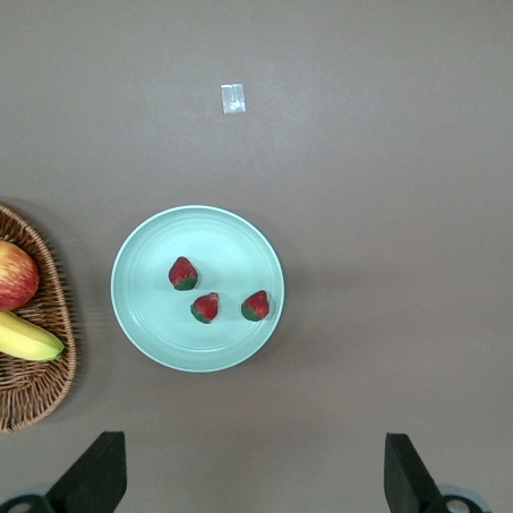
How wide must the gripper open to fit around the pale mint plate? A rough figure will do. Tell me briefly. Best guess: 8 in.
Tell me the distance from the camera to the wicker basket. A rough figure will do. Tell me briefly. Maybe 21 in.
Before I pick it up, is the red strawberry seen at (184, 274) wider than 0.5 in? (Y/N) Y
